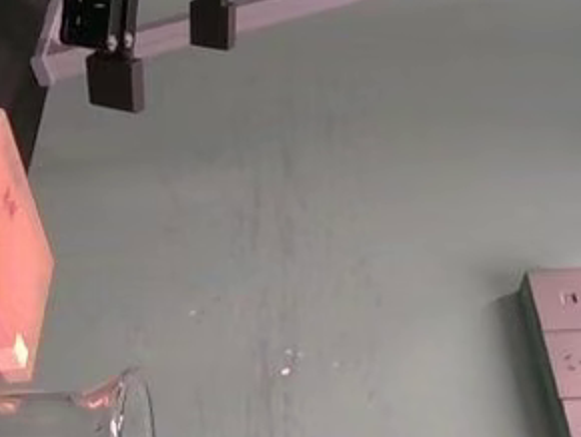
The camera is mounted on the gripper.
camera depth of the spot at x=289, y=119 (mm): 1155
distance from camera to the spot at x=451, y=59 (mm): 1254
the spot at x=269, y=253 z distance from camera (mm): 994
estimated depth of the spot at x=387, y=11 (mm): 1330
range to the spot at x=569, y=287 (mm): 931
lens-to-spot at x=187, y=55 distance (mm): 1239
